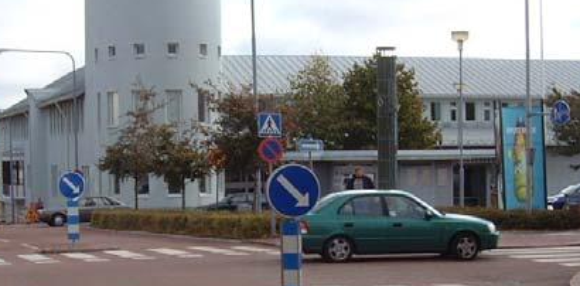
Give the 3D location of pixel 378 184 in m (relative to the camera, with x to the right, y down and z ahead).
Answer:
(2.82, 1.33, 38.15)

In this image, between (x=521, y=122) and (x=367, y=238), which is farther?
(x=521, y=122)

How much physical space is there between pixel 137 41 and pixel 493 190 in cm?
1882

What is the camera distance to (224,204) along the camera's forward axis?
52047 millimetres

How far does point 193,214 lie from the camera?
132ft

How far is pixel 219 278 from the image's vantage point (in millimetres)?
21623

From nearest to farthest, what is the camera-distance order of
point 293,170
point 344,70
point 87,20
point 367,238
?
point 293,170
point 367,238
point 87,20
point 344,70

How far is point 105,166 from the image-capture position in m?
50.5

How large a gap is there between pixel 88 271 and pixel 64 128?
48.3m

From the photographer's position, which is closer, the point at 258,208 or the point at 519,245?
the point at 519,245

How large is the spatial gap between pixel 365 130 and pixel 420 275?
140 ft

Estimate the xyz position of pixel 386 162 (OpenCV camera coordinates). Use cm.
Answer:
(304, 60, 3758)

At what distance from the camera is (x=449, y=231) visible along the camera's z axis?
2497cm

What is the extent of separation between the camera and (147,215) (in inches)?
1728

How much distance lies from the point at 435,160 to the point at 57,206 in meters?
29.6

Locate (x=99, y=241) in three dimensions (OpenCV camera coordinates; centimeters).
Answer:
(-610, 315, 3825)

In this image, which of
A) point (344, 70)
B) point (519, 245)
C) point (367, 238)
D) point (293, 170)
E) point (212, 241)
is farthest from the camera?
point (344, 70)

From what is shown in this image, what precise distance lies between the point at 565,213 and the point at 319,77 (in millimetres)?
30926

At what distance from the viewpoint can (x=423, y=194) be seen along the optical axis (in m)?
48.4

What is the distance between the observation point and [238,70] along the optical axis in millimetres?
73499

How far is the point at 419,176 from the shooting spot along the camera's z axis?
48421 mm

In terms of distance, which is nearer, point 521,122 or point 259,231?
point 259,231

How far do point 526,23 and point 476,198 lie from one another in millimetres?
11533
